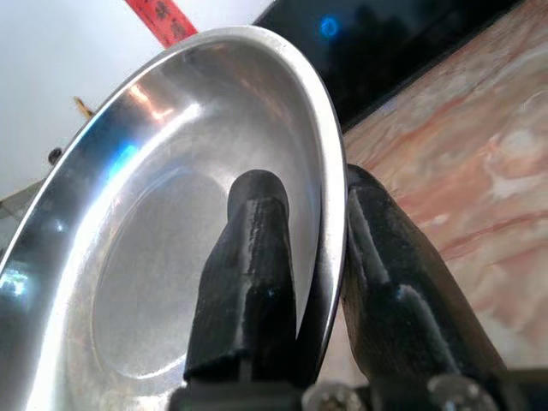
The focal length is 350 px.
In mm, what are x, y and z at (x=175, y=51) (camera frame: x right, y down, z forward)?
(-45, -70, 158)

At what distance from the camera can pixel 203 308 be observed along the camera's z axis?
0.208ft

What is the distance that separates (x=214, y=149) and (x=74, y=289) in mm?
107

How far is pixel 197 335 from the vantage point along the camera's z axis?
66 mm

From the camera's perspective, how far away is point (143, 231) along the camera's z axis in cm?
17.2

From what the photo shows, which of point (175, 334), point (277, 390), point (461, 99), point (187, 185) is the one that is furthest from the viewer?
point (461, 99)

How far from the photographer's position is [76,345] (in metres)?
0.16

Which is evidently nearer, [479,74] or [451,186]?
[451,186]

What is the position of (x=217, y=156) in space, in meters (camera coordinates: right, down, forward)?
(-0.025, -0.021, 0.157)

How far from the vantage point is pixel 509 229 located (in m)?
0.27

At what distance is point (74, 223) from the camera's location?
19.1 centimetres

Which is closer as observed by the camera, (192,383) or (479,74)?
(192,383)

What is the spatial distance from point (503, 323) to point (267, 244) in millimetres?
229

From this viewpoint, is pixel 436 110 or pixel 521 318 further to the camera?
pixel 436 110

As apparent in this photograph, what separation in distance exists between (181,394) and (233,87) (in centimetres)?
12.2

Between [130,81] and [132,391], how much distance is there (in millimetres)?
143

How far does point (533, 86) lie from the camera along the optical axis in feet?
1.24

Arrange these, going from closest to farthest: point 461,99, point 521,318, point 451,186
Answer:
point 521,318 < point 451,186 < point 461,99

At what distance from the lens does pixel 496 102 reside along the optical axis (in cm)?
40.7

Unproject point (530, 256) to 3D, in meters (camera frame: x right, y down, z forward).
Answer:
(0.181, 0.037, 0.240)

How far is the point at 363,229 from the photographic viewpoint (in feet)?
0.22

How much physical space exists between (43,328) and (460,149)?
1.348 feet

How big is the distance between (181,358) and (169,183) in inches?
3.36
